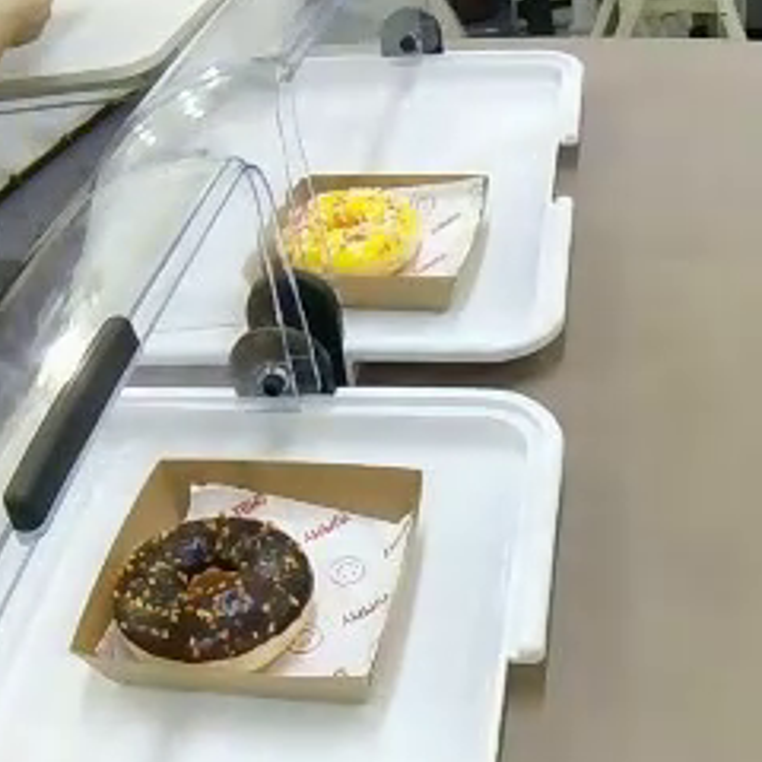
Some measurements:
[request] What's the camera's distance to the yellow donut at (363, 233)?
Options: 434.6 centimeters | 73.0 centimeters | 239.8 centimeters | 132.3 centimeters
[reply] 73.0 centimeters
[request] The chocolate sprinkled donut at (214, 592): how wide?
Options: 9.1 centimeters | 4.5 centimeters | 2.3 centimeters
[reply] 9.1 centimeters
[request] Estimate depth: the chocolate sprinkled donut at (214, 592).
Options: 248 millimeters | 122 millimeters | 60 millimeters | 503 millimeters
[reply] 503 millimeters
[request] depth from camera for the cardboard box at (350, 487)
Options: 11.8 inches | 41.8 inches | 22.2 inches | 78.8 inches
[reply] 22.2 inches
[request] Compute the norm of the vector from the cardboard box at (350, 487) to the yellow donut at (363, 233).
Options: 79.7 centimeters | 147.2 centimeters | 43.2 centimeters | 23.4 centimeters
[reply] 23.4 centimeters
